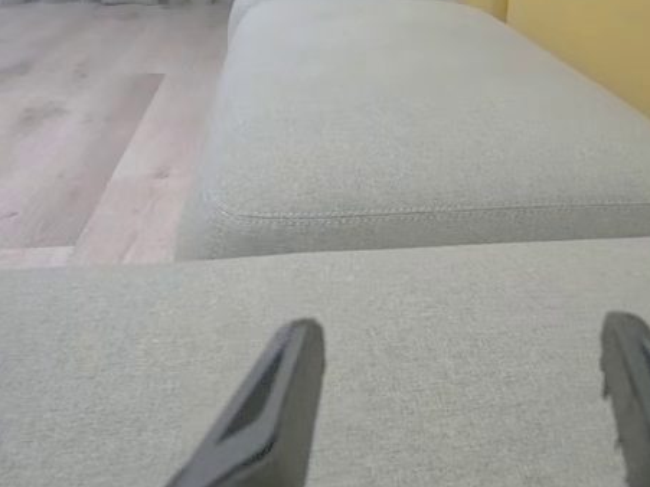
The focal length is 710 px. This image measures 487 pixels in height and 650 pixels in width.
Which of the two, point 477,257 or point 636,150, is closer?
point 477,257

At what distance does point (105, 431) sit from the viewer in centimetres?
31.9

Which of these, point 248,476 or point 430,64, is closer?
point 248,476

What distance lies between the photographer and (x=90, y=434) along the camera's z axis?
319 mm

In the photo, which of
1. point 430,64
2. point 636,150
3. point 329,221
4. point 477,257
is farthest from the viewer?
point 430,64

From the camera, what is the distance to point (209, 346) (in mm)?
377

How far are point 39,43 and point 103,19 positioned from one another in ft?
1.745

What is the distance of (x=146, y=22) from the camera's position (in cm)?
329.2

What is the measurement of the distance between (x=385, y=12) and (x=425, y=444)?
114.4 centimetres

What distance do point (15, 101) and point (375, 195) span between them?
5.872 feet

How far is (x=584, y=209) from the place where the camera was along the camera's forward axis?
0.633 m

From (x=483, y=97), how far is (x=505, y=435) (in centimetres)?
59.3

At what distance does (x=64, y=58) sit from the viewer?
264.7cm

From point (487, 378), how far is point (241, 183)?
1.290 ft

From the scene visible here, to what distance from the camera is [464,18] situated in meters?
1.340

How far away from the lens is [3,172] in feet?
5.455

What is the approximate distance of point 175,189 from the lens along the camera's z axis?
5.140 feet

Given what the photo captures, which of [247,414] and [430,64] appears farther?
[430,64]

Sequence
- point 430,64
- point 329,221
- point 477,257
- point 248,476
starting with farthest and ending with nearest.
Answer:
point 430,64, point 329,221, point 477,257, point 248,476

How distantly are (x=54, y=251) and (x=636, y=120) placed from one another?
987mm

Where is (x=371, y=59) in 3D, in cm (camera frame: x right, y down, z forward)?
(6.5, -24.8, 96.9)

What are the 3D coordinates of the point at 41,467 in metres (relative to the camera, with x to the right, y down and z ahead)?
(-0.112, 0.091, 0.302)

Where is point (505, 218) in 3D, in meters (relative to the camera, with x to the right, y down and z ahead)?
(0.165, -0.024, 0.630)
